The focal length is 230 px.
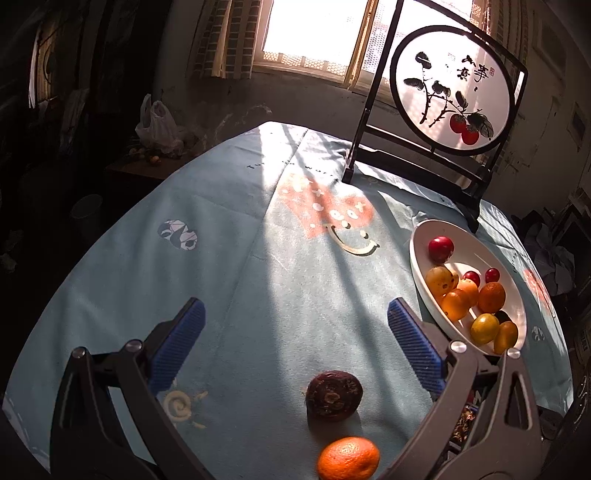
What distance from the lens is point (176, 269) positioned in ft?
0.645

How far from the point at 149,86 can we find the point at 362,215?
140.6 cm

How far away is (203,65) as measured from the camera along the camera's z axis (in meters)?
0.713

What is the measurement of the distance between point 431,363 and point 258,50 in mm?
1228

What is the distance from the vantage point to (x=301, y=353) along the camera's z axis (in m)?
0.171

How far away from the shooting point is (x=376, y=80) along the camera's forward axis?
35.3cm

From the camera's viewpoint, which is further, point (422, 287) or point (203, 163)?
point (203, 163)

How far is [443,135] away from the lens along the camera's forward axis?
1.262ft

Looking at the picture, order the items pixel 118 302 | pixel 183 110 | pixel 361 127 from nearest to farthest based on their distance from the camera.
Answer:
pixel 118 302
pixel 361 127
pixel 183 110

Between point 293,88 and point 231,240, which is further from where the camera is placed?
point 293,88

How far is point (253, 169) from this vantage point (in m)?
0.349

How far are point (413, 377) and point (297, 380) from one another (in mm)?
113

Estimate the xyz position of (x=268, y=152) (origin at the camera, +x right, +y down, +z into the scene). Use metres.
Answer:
(-0.052, -0.160, 0.423)

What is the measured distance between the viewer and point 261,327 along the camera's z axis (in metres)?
0.181

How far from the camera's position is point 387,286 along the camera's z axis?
0.245 meters

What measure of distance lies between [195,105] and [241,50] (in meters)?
0.423

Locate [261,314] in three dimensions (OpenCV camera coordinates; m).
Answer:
(-0.030, 0.070, 0.189)
